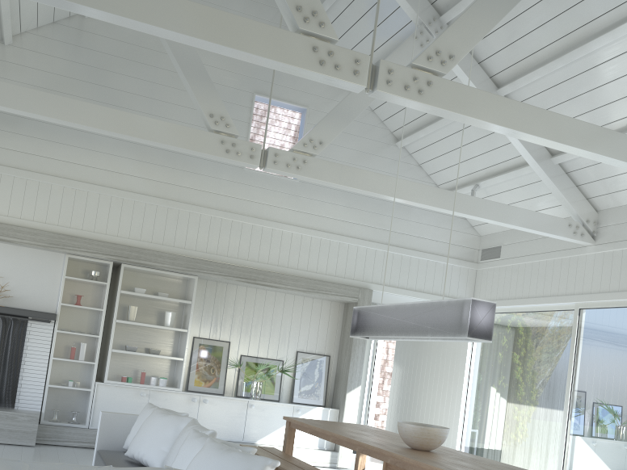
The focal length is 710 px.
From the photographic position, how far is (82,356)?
836cm

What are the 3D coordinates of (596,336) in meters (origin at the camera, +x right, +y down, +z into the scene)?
(3.16, 1.13, 7.91)

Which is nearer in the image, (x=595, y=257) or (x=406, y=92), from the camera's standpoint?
(x=406, y=92)

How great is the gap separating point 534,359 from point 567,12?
164 inches

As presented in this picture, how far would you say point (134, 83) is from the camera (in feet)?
29.0

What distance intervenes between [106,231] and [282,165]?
2.73 m

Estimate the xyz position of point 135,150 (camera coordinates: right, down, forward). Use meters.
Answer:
(-2.15, -1.01, 8.74)

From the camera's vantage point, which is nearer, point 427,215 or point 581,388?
point 581,388

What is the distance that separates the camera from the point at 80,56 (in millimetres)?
8650

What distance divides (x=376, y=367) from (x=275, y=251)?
182 inches

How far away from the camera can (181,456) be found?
15.3 feet

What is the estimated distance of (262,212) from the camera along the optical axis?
9230 mm

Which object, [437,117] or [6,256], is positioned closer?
[6,256]

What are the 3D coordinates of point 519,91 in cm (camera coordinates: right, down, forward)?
(219, -150, 784)

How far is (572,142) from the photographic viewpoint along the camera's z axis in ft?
17.3

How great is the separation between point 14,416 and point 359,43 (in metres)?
5.98

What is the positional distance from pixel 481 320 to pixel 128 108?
18.4 ft

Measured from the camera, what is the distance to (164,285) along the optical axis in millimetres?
9137

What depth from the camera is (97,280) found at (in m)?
8.49

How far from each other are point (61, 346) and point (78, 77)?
3.19 m

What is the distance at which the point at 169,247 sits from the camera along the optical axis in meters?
8.71

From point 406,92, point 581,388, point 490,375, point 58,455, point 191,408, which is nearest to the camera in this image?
point 406,92

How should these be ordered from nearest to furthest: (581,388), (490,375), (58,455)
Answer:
(58,455) < (581,388) < (490,375)
